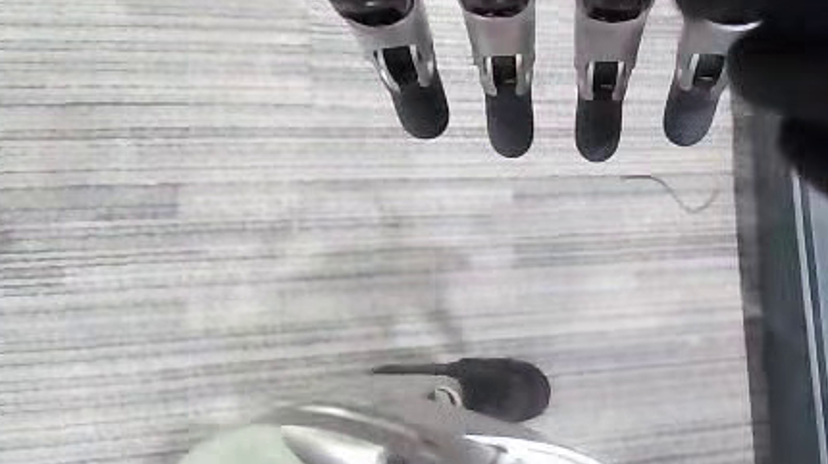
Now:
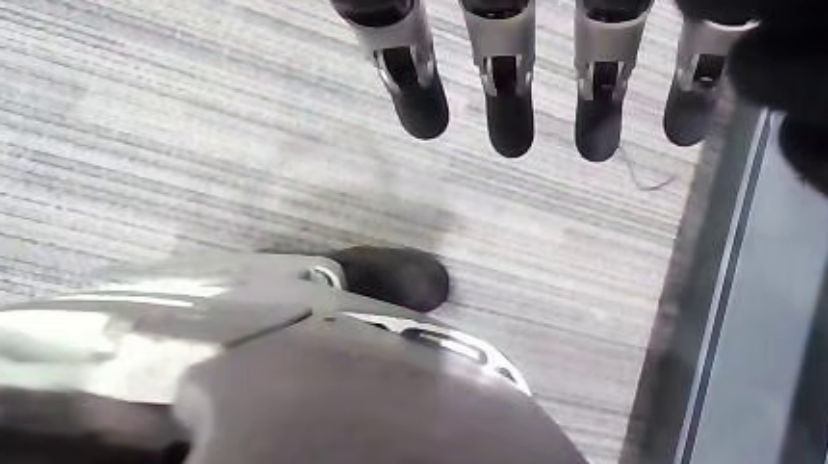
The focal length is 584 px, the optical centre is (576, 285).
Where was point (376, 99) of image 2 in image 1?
[432, 216]
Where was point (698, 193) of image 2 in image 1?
[744, 196]
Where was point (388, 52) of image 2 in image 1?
on the gripper
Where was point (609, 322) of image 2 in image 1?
[703, 344]
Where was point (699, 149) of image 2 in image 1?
[727, 156]
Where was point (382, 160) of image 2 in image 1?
[455, 269]
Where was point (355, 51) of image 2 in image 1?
[401, 181]
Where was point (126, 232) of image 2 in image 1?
[259, 410]
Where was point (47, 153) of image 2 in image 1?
[171, 364]
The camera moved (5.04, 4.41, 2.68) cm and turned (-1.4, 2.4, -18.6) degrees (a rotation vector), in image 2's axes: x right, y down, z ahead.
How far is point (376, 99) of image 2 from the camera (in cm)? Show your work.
Same point in image 1: (432, 216)
Lens distortion: small
With the camera's turn undone = (432, 216) rotated by (1.4, -2.4, 18.6) degrees = (438, 154)
Shift in x = 438 - 376 = 62 px
Pixels from centre = 438 - 576 = -138 px
Depth = (focal length * move right - pixels from centre * move ahead) / shift = (584 * 5.04 - (-138) * 2.68) / 62 = (2943.36 - (-369.84)) / 62 = 3313.2 / 62 = 53.4 cm
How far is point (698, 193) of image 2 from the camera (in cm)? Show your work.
Same point in image 1: (744, 196)
Lens distortion: small
With the camera's turn undone = (744, 196) rotated by (1.4, -2.4, 18.6) degrees = (740, 237)
Shift in y = 237 - 193 = 44 px
Pixels from centre = 237 - 285 = -48 px
Depth = (focal length * move down - pixels from centre * move ahead) / shift = (584 * 4.41 - (-48) * 2.68) / 44 = (2575.44 - (-128.64)) / 44 = 2704.08 / 44 = 61.5 cm
